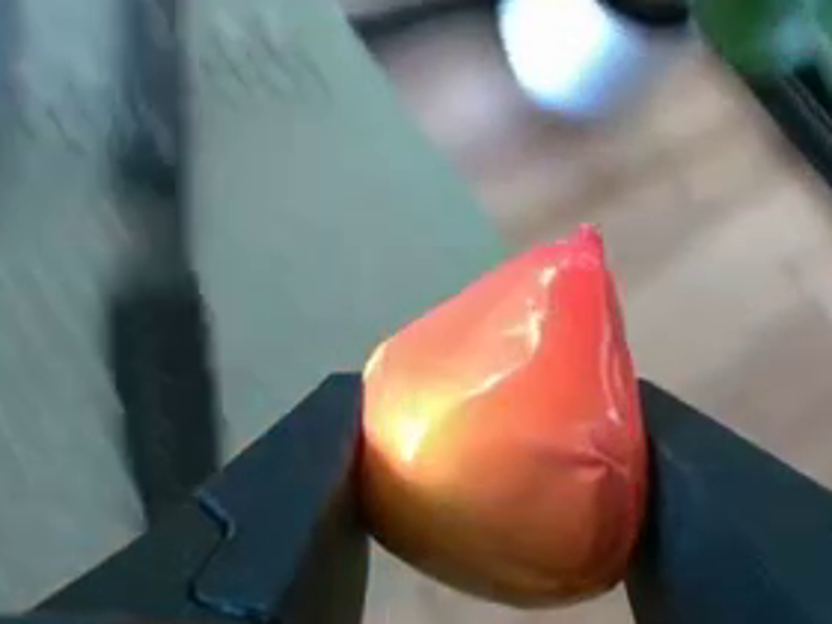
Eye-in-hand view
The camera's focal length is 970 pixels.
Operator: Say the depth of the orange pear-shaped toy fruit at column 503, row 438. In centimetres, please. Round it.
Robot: 8 cm
